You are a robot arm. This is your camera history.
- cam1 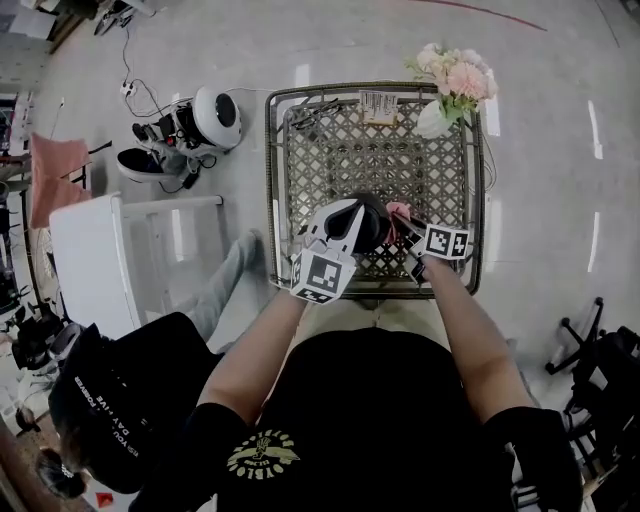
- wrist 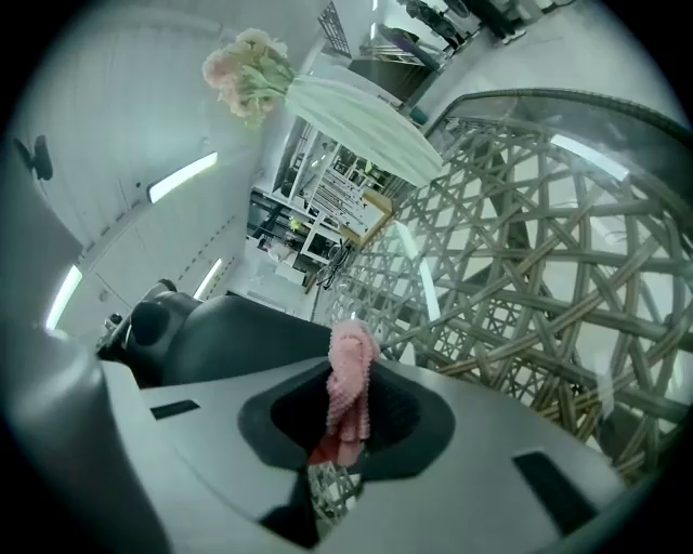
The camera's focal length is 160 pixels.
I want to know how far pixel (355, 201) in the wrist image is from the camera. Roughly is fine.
Approximately 0.28m

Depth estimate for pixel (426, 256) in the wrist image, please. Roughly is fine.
Approximately 0.17m

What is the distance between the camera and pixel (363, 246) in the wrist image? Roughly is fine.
Approximately 0.35m

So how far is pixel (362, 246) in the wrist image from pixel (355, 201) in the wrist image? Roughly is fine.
Approximately 0.10m

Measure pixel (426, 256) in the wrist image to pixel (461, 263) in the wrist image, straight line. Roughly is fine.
Approximately 0.05m

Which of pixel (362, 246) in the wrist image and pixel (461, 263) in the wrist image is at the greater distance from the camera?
Pixel (362, 246) in the wrist image

